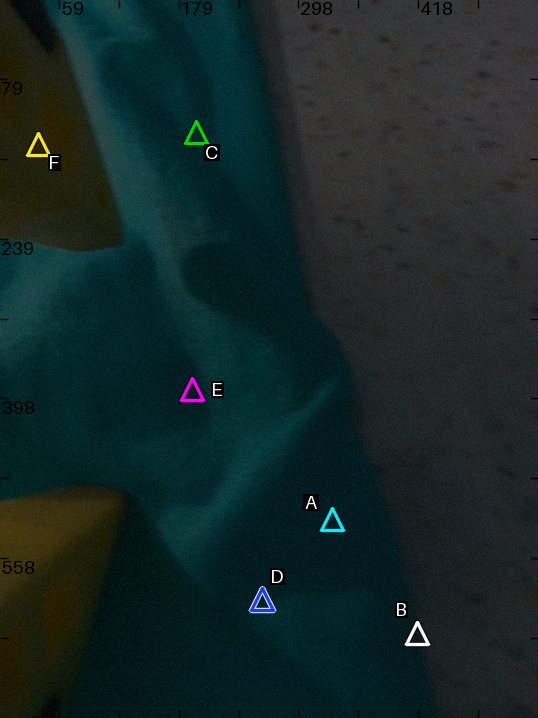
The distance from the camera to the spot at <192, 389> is 9.3 cm.
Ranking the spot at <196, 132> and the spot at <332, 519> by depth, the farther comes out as the spot at <196, 132>.
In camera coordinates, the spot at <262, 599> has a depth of 7.6 cm.
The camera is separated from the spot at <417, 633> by 6.9 cm.
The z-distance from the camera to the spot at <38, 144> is 6.1 cm.
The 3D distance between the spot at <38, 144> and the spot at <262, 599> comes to 8.0 cm.
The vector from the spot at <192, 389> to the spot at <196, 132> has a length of 7.0 cm.
